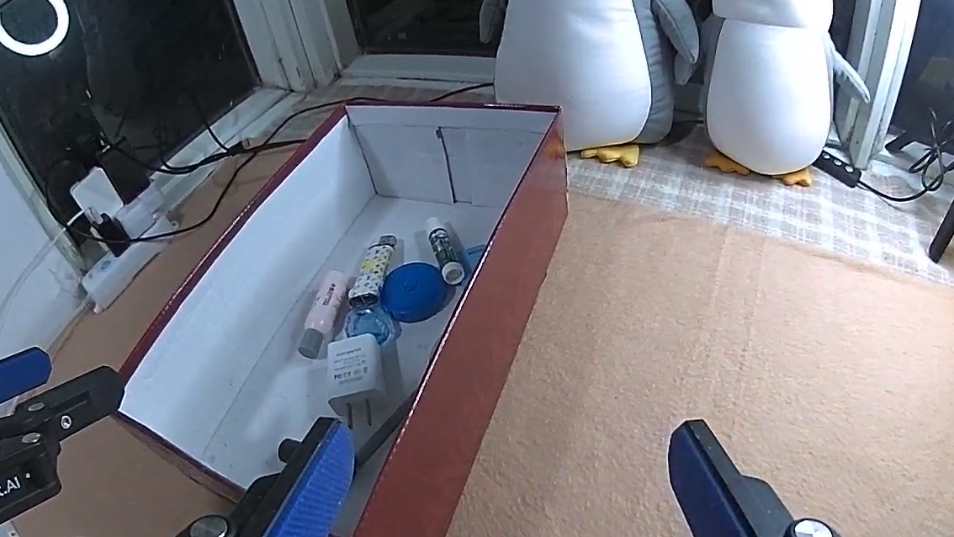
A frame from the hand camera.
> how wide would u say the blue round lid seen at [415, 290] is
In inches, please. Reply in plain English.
1.9 inches, roughly.
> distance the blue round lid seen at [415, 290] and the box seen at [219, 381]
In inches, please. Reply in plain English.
They're about 6.3 inches apart.
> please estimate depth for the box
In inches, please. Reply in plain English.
Approximately 12.7 inches.
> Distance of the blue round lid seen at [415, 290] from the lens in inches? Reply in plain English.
14.7 inches.
